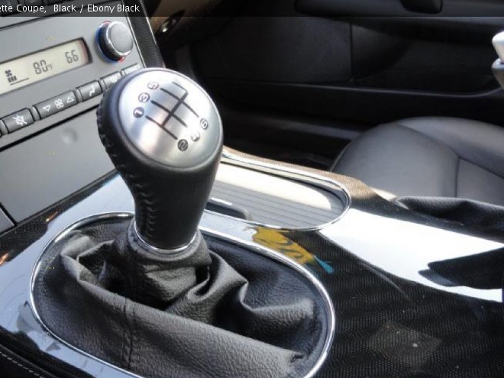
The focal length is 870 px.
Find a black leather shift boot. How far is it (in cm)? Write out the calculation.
Location: (182, 311)
Opposite edges: (36, 277), (322, 344)
Apparent span = sqrt((322 - 36)^2 + (344 - 277)^2) = 294 px
Physical span ≈ 15.9 cm
Depth = focal length * physical span / apparent span = 870 * 15.9 / 294 = 47.1 cm
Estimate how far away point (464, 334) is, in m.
0.48
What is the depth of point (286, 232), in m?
0.54
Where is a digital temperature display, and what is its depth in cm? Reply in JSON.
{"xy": [27, 69], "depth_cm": 57.2}
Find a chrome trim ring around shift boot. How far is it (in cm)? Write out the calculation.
Location: (226, 238)
Opposite edges: (31, 273), (331, 339)
Apparent span = sqrt((331 - 31)^2 + (339 - 273)^2) = 307 px
Physical span ≈ 17.8 cm
Depth = focal length * physical span / apparent span = 870 * 17.8 / 307 = 50.4 cm
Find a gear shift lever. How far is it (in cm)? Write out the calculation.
Location: (163, 151)
Opposite edges: (150, 69), (178, 250)
Apparent span = sqrt((178 - 150)^2 + (250 - 69)^2) = 183 px
Physical span ≈ 8.9 cm
Depth = focal length * physical span / apparent span = 870 * 8.9 / 183 = 42.3 cm
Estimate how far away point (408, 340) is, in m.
0.47
